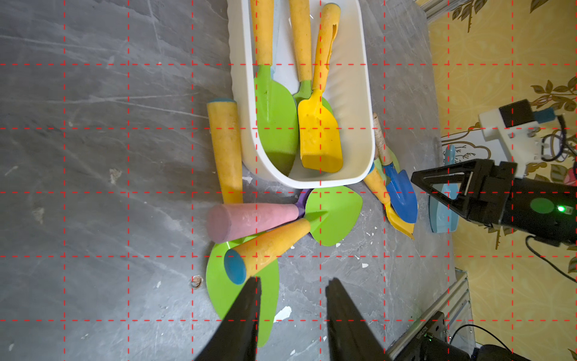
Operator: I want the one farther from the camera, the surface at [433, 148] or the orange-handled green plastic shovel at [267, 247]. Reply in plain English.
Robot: The more distant is the surface at [433, 148].
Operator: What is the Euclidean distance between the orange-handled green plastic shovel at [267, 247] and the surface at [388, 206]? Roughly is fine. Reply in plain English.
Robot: Around 0.27m, point to point.
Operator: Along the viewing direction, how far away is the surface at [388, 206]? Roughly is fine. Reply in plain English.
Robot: Its depth is about 0.36m.
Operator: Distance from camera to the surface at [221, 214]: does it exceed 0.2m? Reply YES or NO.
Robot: NO
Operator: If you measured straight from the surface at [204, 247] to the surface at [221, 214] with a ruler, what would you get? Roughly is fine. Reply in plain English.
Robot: 0.07m
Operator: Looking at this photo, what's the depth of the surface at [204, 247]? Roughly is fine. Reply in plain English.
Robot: It's about 0.18m away.
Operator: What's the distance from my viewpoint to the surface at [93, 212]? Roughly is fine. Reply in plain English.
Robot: The depth is 0.14m.
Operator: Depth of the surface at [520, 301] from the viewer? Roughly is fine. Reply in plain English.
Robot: 0.50m.
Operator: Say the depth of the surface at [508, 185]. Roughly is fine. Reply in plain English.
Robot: Roughly 0.21m from the viewpoint.
